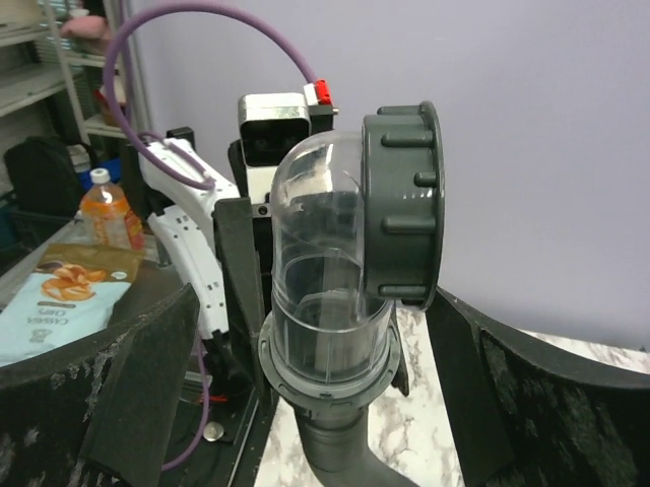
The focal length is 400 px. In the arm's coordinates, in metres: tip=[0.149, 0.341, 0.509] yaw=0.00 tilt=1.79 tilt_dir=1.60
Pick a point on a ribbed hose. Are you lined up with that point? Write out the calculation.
Ribbed hose: at (341, 461)
Spot straight below the gripper: (311, 298)
Gap right in the image ≈ 0.027 m
Gap up in the image ≈ -0.003 m
Image right, in the arm's axes = (cos(yaw), sin(yaw)) = (cos(0.00), sin(0.00)) = (1.000, 0.000)
Image up, in the arm's axes = (-sin(yaw), cos(yaw)) = (0.000, 1.000)
Move = gap right × image right + gap up × image up = 0.027 × (1.000, 0.000) + (-0.003) × (0.000, 1.000) = (0.027, -0.003) m
New position = tip + move = (0.149, 0.341) + (0.027, -0.003) = (0.176, 0.338) m
Distance to move = √(0.027² + (-0.003)²) = 0.027 m
Lined up (within 0.02 m)? 0.027 ≥ 0.02, so no
